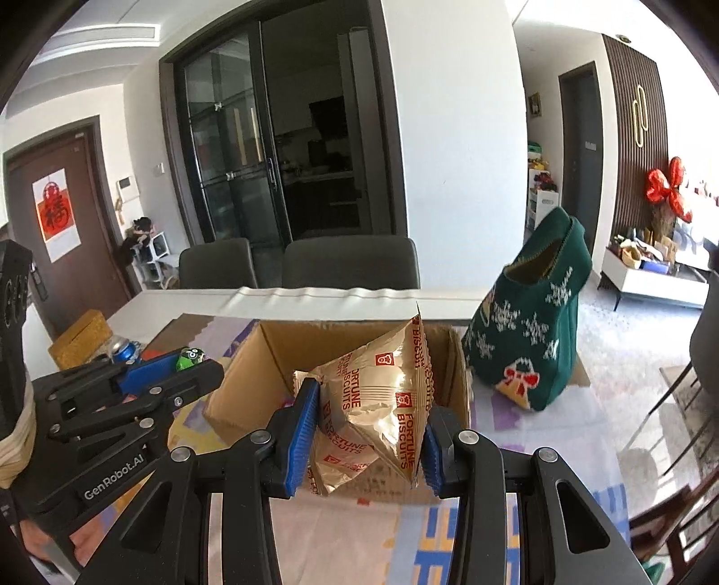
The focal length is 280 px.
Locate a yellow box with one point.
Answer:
(81, 338)

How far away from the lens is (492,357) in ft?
1.084

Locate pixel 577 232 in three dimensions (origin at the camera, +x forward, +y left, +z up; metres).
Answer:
(0.256, -0.262, 0.094)

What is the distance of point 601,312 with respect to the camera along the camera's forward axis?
1.526 meters

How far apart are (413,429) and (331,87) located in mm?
3631

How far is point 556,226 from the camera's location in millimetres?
270

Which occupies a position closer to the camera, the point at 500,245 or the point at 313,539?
the point at 313,539

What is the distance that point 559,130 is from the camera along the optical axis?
2.103 m

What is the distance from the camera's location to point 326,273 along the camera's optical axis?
724mm

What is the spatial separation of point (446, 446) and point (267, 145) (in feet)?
5.518

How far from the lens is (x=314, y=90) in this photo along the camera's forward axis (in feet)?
8.404

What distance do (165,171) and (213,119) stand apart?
21.03 inches

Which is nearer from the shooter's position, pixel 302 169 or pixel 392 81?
pixel 392 81

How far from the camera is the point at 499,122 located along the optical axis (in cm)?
91.9

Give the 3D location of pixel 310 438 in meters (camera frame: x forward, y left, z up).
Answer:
(0.090, 0.019, -0.046)

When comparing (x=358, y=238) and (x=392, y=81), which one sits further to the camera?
(x=392, y=81)

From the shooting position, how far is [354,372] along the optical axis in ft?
0.323

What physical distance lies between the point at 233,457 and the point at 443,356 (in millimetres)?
267
